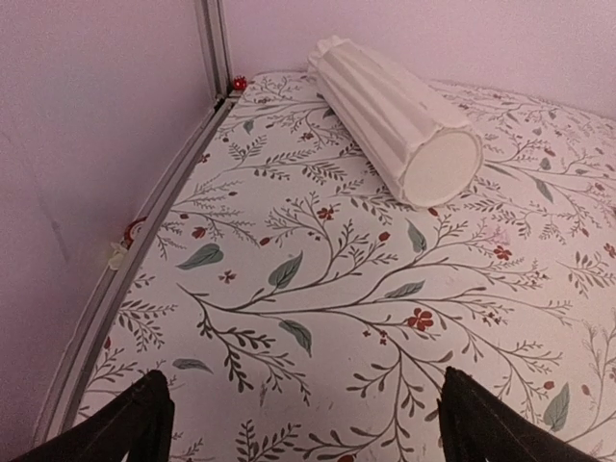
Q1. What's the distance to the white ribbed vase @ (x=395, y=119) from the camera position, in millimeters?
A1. Approximately 213 mm.

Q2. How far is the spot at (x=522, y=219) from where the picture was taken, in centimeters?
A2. Approximately 23.6 cm.

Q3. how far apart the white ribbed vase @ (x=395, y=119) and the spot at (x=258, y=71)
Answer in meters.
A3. Approximately 0.336 m.

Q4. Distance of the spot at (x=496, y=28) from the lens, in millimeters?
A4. Approximately 363 mm.

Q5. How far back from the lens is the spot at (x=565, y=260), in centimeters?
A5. Approximately 20.4 cm.

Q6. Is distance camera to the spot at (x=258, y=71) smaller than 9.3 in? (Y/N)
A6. N.

